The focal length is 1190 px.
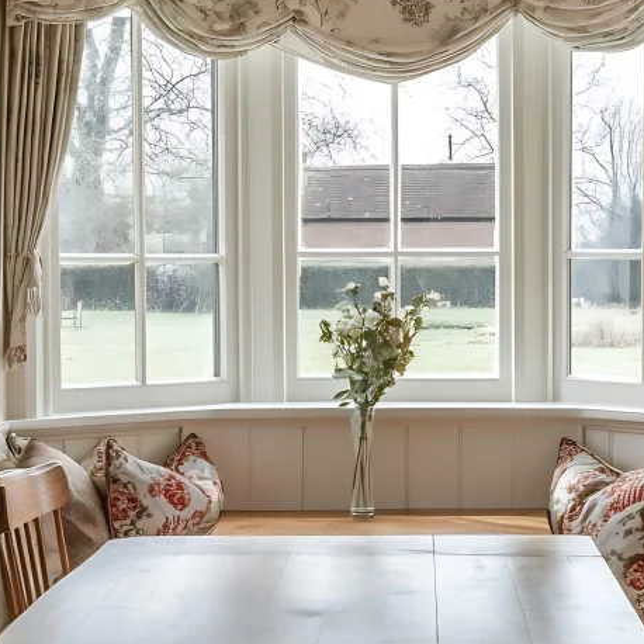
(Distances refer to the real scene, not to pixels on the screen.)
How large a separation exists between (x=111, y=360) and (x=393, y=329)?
95cm

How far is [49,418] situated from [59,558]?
541 millimetres

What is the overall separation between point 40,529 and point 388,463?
1292mm

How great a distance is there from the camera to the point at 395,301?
3.99 metres

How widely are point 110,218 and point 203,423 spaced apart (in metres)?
0.72

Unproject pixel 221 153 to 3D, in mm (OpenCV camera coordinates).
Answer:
(-331, -557, 3984)

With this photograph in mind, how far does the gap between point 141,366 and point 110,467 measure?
1.43 ft

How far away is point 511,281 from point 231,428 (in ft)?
3.40

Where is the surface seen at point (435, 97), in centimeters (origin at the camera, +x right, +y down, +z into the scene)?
(38, -75, 395)

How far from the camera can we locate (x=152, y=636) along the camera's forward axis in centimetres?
219

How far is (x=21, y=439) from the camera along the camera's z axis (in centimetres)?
367

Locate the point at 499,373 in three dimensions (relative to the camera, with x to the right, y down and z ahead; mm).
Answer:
(594, 171, 3959)

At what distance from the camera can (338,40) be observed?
3.75 meters

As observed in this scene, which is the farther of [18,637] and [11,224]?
[11,224]

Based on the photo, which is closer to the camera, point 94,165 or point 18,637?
point 18,637

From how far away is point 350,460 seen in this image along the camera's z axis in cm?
390

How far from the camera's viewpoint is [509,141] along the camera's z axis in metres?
3.91

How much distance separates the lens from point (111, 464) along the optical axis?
361 cm

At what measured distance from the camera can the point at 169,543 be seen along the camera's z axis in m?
2.96

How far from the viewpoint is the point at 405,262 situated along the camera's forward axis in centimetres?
400
